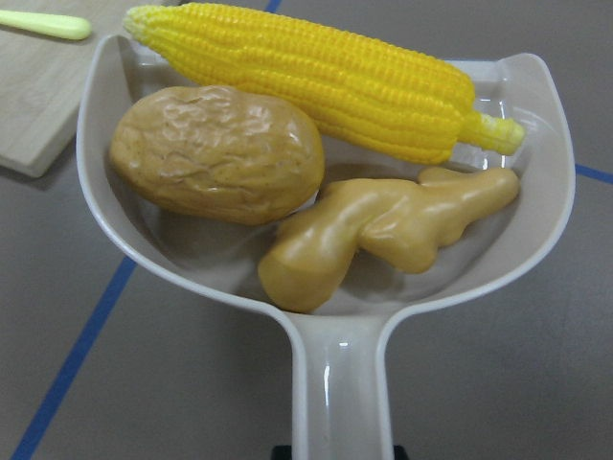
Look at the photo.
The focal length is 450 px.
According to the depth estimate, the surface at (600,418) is 11 inches from the camera.
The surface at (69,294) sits 11 inches from the camera.
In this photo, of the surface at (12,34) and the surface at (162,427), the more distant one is the surface at (12,34).
